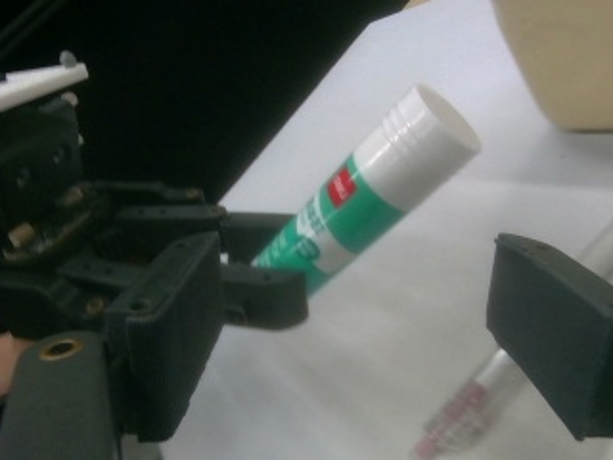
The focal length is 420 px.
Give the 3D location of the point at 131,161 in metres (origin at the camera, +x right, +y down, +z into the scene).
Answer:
(-0.469, -0.183, 1.126)

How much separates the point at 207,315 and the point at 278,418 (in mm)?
159

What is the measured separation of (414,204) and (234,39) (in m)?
1.231

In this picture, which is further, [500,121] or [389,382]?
[500,121]

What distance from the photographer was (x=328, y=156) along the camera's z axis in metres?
0.386

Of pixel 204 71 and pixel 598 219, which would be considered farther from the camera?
pixel 204 71

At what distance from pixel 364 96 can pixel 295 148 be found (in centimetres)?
8.9

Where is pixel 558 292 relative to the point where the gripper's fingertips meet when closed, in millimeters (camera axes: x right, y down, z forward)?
(34, 5, -38)

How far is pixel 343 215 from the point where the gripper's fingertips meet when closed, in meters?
0.016

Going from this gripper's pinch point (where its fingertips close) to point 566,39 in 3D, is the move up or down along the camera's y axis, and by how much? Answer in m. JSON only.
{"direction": "up", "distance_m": 0.085}

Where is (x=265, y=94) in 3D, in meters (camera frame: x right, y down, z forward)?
(-0.124, -0.408, 1.260)

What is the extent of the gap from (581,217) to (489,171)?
0.065 metres

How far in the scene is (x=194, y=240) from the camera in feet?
0.302

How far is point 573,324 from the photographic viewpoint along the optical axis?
71 mm

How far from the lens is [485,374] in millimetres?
164

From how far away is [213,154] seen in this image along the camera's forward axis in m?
1.220

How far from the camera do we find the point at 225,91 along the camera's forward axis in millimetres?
1207

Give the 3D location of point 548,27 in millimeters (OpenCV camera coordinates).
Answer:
(100, -83, 167)

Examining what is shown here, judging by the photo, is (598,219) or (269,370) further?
(269,370)

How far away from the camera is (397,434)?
0.173m

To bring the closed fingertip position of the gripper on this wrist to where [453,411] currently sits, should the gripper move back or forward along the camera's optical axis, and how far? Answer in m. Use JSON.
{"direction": "forward", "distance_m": 0.051}

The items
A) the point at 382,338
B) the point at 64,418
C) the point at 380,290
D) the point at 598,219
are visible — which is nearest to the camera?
the point at 64,418

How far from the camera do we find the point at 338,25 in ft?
4.328

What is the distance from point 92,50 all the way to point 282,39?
0.523 metres

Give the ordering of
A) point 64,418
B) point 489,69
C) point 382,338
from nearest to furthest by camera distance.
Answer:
point 64,418 → point 382,338 → point 489,69

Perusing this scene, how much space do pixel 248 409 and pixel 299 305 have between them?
0.429 ft

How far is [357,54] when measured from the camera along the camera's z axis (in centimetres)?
51.5
